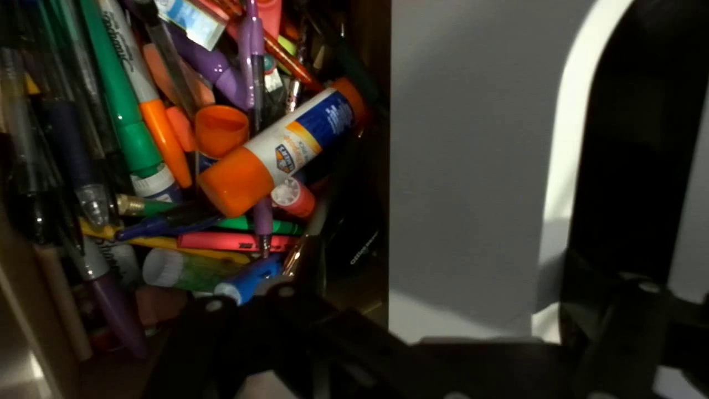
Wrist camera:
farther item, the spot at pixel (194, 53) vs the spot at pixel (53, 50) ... spot at pixel (194, 53)
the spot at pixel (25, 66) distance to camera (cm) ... 17.2
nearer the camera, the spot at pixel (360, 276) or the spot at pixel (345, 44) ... spot at pixel (345, 44)
